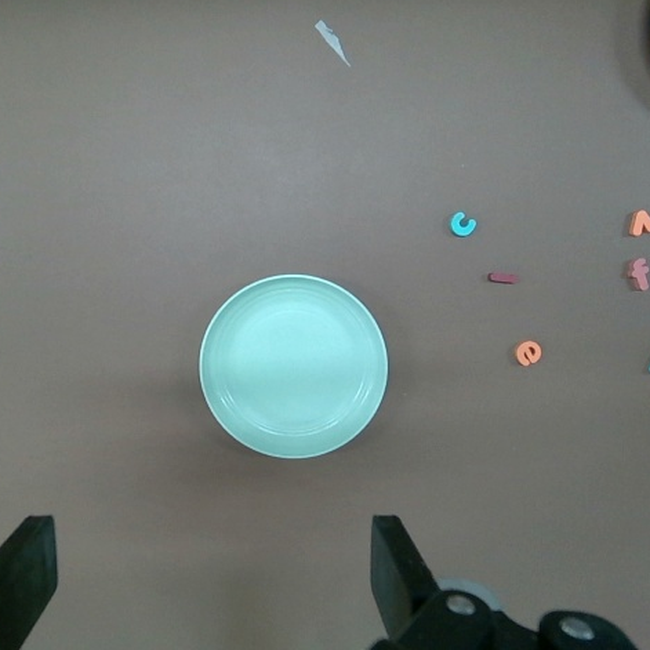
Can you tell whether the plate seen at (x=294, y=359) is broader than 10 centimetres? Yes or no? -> yes
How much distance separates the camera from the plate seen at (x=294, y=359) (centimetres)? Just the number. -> 58.0
